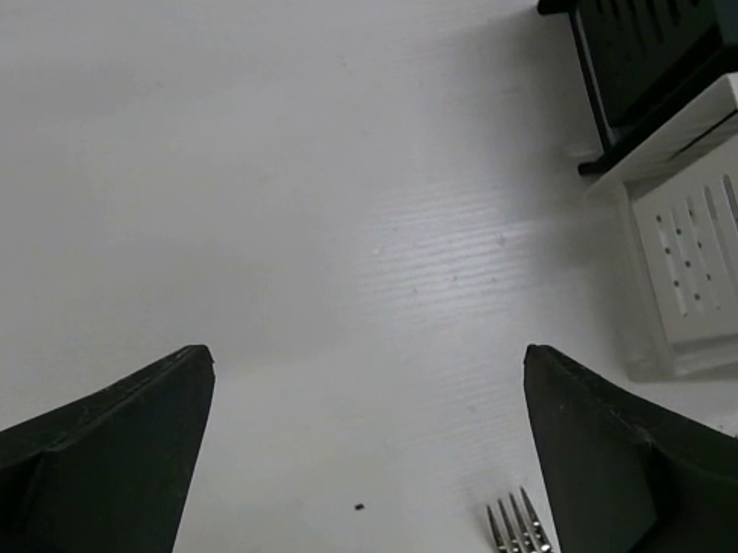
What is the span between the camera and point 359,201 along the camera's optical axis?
32.1cm

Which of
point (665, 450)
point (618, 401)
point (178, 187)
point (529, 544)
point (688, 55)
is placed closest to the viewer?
point (665, 450)

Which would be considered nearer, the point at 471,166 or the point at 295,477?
the point at 295,477

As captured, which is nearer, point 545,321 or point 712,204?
point 712,204

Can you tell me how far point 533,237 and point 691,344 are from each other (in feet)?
0.32

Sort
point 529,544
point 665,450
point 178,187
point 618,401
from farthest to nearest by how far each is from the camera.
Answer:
point 178,187 → point 529,544 → point 618,401 → point 665,450

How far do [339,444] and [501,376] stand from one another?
0.09 metres

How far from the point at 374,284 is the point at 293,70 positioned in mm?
128

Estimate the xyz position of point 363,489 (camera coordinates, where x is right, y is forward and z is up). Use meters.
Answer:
(-0.003, 0.293, -0.106)

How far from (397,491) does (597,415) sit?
216 mm

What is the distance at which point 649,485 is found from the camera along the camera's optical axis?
0.08m

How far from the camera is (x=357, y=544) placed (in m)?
0.29

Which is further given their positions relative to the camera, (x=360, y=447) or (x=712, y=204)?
(x=360, y=447)

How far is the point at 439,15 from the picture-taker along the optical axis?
0.34 metres

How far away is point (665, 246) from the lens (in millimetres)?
278

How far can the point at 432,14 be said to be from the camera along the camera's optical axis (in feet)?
1.13

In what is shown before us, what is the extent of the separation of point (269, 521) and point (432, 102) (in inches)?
9.34

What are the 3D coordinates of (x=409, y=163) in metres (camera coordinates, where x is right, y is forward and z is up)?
(0.022, 0.326, 0.062)

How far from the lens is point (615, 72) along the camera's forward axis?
29.4 cm

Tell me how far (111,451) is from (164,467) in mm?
24

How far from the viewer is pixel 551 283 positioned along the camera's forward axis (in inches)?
12.48

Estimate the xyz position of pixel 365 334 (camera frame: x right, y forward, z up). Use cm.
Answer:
(-0.2, 30.7, -3.0)

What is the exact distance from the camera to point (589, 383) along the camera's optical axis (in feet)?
0.36
